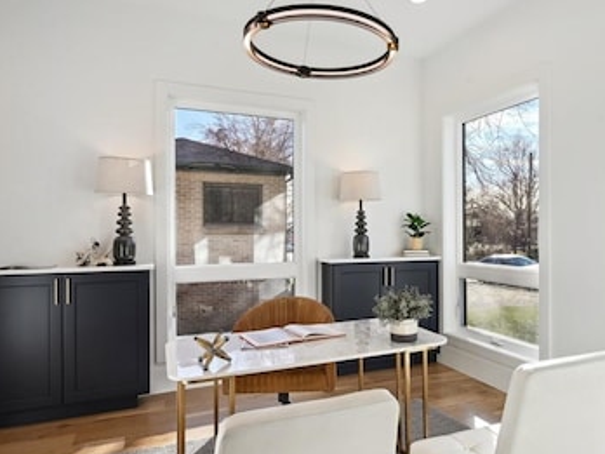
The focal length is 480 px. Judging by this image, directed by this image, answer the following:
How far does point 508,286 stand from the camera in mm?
3662

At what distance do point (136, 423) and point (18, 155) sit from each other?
6.62 ft

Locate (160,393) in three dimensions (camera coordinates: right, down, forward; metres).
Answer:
(-1.05, 1.27, 3.77)

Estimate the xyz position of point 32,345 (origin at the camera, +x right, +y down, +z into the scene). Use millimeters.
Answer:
(-1675, 750, 3226)

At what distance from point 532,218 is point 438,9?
5.80 feet

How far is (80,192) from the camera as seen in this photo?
3.71 meters

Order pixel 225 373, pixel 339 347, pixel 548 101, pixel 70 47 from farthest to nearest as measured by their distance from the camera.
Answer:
1. pixel 70 47
2. pixel 548 101
3. pixel 339 347
4. pixel 225 373

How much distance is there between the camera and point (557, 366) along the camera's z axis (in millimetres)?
1348

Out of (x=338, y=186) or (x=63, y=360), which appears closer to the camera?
(x=63, y=360)

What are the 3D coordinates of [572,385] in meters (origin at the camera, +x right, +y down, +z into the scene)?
(0.83, 0.49, 1.36)

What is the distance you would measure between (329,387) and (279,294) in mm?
1643

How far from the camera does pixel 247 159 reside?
167 inches

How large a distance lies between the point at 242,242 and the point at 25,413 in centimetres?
188

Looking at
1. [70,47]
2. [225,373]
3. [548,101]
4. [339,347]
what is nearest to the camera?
[225,373]

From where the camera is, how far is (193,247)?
4.05 metres

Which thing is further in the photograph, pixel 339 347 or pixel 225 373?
pixel 339 347

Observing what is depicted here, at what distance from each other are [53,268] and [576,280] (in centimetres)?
343

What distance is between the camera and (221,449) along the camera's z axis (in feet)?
3.43

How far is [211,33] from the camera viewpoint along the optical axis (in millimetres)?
4042

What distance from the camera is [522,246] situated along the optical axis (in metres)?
3.53

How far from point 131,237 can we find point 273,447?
9.22ft

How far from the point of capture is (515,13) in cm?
343

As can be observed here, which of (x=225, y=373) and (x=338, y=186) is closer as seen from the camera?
(x=225, y=373)
